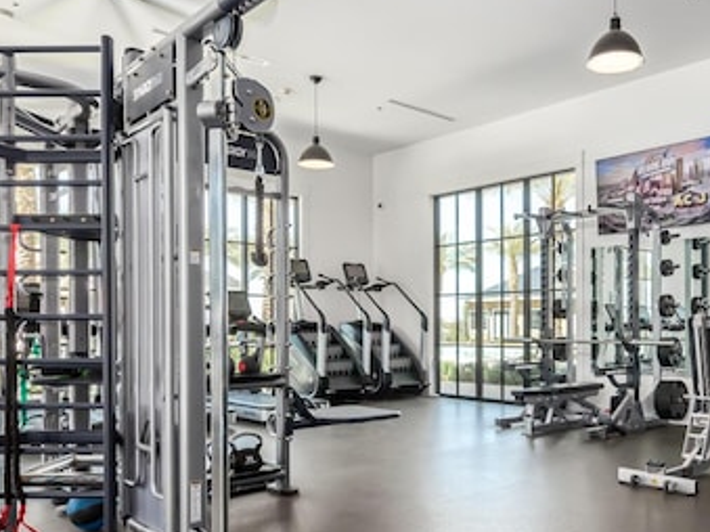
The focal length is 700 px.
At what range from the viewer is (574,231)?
27.7ft

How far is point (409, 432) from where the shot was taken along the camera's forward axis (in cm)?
703

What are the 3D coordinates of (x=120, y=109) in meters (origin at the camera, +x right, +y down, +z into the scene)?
(-1.17, -0.78, 3.82)

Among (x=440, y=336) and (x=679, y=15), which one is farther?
(x=440, y=336)

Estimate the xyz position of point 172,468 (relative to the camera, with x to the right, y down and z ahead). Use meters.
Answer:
(-0.78, 0.88, 3.11)

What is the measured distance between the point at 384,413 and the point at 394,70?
157 inches

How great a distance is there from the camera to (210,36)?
307 cm

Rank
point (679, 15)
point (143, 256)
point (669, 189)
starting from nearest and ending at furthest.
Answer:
1. point (143, 256)
2. point (679, 15)
3. point (669, 189)

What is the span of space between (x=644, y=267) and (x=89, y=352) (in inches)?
237

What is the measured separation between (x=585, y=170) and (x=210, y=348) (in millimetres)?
6724

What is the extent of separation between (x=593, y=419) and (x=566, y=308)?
1.25 metres

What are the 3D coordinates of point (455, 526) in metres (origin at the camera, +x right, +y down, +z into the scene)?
(0.56, 1.44, 3.72)

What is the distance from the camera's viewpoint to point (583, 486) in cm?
455

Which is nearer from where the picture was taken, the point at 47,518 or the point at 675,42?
the point at 47,518

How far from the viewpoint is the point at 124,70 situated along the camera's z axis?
3.81m

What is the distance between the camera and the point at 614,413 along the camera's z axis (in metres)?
6.67

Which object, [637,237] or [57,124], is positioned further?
[637,237]

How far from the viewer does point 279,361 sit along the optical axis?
188 inches

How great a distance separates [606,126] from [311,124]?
4.22 m

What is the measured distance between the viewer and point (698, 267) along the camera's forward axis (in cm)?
698

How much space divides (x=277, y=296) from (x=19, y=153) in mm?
1724

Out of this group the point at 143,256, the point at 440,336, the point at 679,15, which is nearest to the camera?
the point at 143,256

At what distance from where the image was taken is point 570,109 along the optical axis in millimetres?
8823
